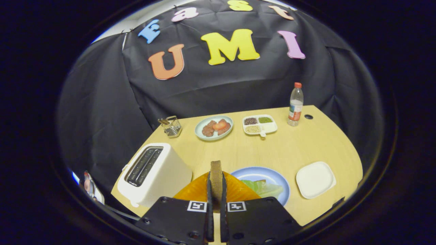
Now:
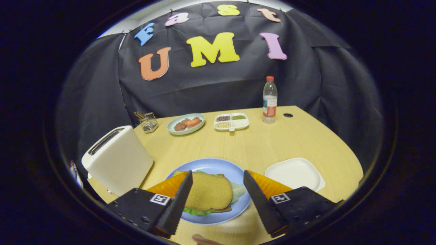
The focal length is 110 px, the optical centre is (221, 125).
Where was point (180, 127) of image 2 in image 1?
[209, 131]
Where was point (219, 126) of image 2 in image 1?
[249, 130]
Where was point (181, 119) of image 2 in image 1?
[207, 122]
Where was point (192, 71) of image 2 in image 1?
[210, 69]
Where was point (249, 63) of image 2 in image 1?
[269, 62]
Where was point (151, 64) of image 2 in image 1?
[163, 62]
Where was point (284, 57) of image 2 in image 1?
[303, 56]
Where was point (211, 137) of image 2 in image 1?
[243, 142]
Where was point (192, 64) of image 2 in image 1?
[210, 62]
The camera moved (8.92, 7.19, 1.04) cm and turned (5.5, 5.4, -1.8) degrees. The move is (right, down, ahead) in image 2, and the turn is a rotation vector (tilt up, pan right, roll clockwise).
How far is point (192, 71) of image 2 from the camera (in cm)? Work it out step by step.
In image 1: (210, 69)
Lens distortion: too large to triangulate
Depth: about 68.9 cm
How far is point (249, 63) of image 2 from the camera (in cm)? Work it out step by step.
In image 1: (269, 62)
Lens distortion: too large to triangulate
Depth: about 63.8 cm
